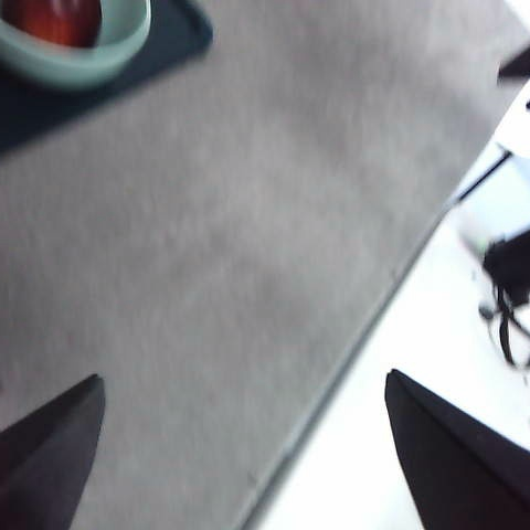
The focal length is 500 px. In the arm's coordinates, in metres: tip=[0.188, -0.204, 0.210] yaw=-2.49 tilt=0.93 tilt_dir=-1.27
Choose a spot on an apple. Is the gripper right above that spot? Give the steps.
Apple: at (67, 22)
Where the gripper would land: (104, 473)
Offset right in the picture ≈ -0.068 m
Offset up in the picture ≈ 0.259 m
Picture right, in the arm's axes = (cos(yaw), sin(yaw)) = (cos(-2.49), sin(-2.49)) = (-0.795, -0.606)
Picture up, in the arm's axes = (-sin(yaw), cos(yaw)) = (0.606, -0.795)
Move = offset right * picture right + offset up * picture up = -0.068 * (-0.795, -0.606) + 0.259 * (0.606, -0.795) = (0.211, -0.165) m
Target = tip + move = (0.188, -0.204) + (0.211, -0.165) = (0.399, -0.369) m
Length of the move = sqrt(0.211^2 + (-0.165)^2) = 0.268 m
Lined up (within 0.02 m)? 0.268 >= 0.02, so no
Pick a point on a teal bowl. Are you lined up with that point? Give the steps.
Teal bowl: at (51, 65)
Where the gripper would land: (104, 473)
Offset right in the picture ≈ -0.072 m
Offset up in the picture ≈ 0.232 m
Picture right, in the arm's axes = (cos(yaw), sin(yaw)) = (cos(-2.49), sin(-2.49)) = (-0.795, -0.606)
Picture up, in the arm's axes = (-sin(yaw), cos(yaw)) = (0.606, -0.795)
Move = offset right * picture right + offset up * picture up = -0.072 * (-0.795, -0.606) + 0.232 * (0.606, -0.795) = (0.198, -0.141) m
Target = tip + move = (0.188, -0.204) + (0.198, -0.141) = (0.386, -0.345) m
Length of the move = sqrt(0.198^2 + (-0.141)^2) = 0.243 m
Lined up (within 0.02 m)? 0.243 >= 0.02, so no
